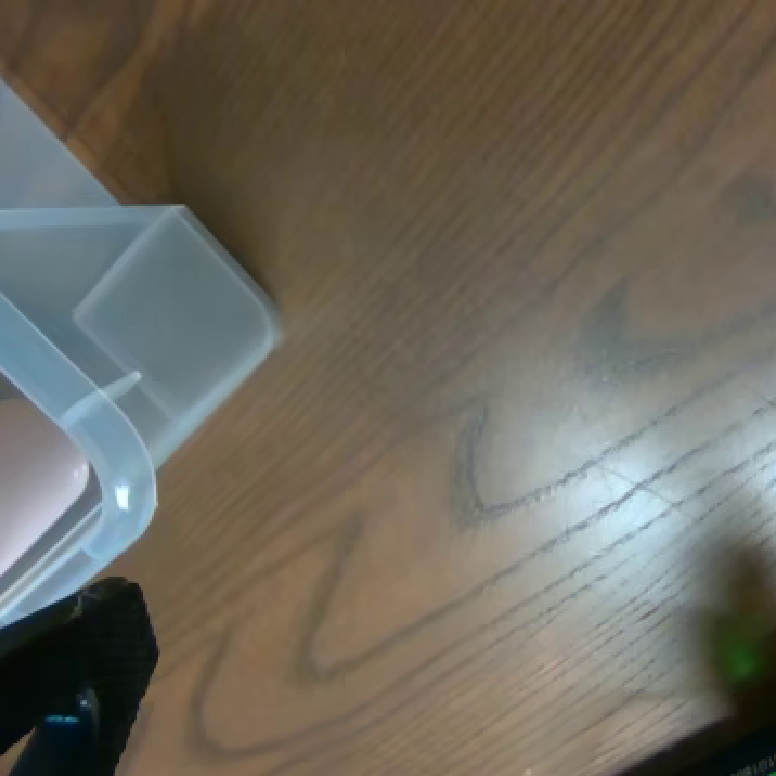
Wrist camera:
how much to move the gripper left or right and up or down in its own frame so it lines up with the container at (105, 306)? left by 0.163m / down by 0.023m
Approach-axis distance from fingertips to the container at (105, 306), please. 0.219m
